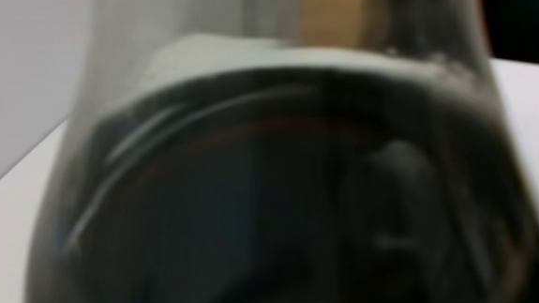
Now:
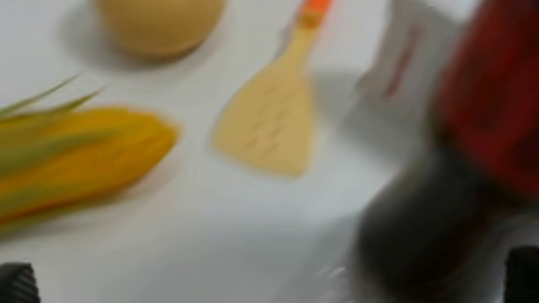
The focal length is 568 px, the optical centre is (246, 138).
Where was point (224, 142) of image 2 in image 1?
out of view
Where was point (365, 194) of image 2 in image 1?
out of view
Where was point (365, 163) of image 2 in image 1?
out of view
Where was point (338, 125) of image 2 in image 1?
out of view
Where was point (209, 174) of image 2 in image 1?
out of view
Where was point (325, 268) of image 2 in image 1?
out of view
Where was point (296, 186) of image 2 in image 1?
out of view
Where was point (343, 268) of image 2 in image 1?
out of view
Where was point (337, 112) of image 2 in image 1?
out of view
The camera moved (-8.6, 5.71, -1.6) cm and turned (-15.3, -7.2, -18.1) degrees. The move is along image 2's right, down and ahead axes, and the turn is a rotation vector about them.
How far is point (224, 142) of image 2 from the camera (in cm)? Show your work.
In image 1: out of view, so can't triangulate
Depth by eye ≈ 27.5 cm
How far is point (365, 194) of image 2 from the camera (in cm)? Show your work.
In image 1: out of view, so can't triangulate
Depth by eye ≈ 26.4 cm
